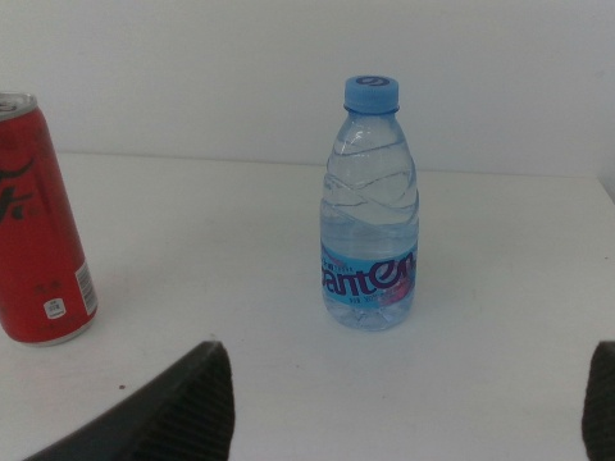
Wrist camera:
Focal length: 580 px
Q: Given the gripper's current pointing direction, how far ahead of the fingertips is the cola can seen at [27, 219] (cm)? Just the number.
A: 21.0
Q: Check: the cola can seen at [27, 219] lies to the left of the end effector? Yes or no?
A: yes
